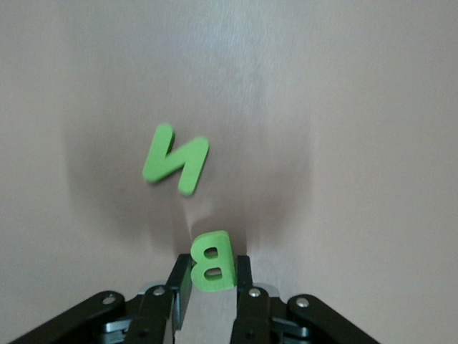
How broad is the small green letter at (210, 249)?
0.021 meters
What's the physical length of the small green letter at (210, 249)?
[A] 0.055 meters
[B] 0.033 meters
[B]
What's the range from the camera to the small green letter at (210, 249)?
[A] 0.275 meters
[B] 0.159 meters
[B]
